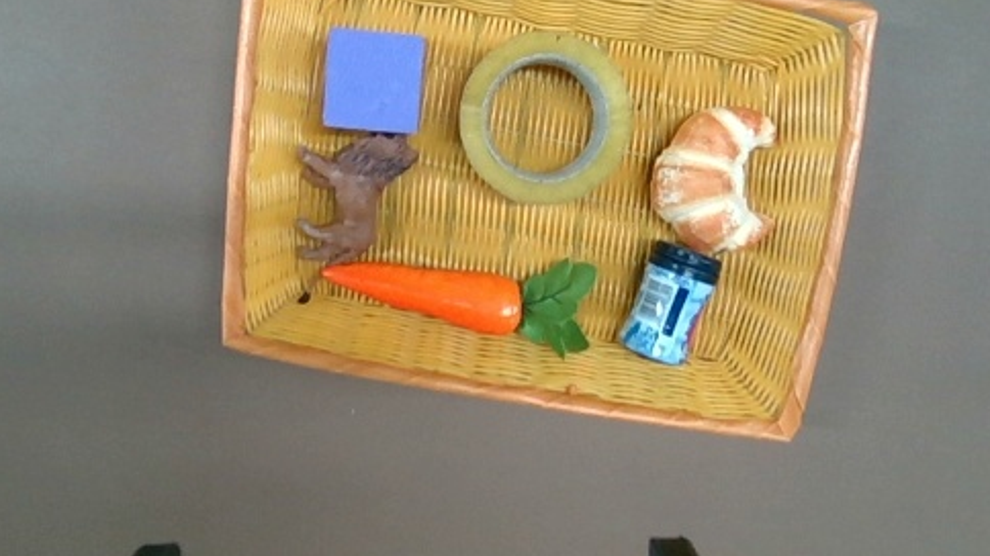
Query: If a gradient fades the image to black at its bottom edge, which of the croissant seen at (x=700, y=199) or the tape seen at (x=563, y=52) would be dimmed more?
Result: The croissant.
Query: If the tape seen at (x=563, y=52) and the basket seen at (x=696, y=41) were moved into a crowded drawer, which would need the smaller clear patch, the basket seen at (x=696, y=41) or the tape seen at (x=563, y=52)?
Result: The tape.
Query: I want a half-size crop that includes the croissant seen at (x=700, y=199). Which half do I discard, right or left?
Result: Left.
